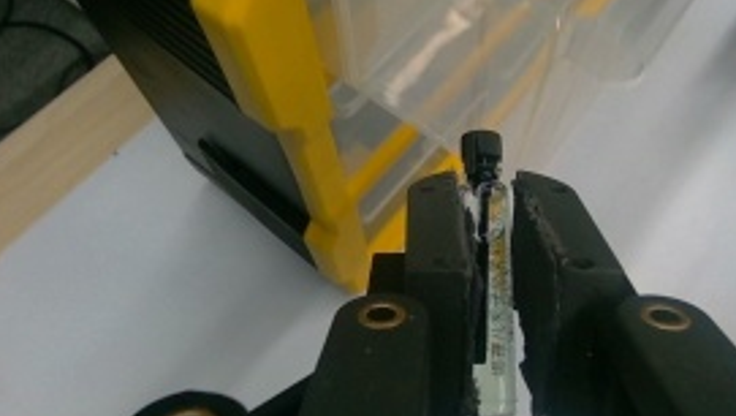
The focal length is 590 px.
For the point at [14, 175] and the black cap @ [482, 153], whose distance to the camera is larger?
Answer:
The point at [14, 175]
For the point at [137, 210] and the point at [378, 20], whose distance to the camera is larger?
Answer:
The point at [137, 210]
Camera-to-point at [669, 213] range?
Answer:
Approximately 0.399 m
